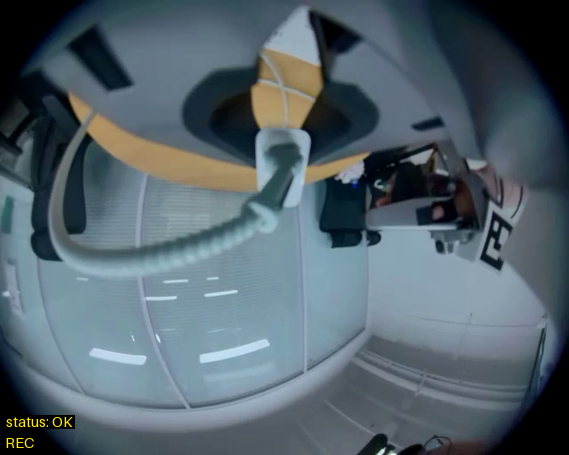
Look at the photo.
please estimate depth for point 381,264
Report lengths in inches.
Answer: Estimated at 60.2 inches.
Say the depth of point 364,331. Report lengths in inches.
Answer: Around 56.3 inches.
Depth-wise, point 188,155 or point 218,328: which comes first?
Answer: It's point 188,155.
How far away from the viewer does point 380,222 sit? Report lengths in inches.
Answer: Depth: 5.0 inches.
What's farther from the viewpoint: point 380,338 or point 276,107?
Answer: Looks like point 380,338.
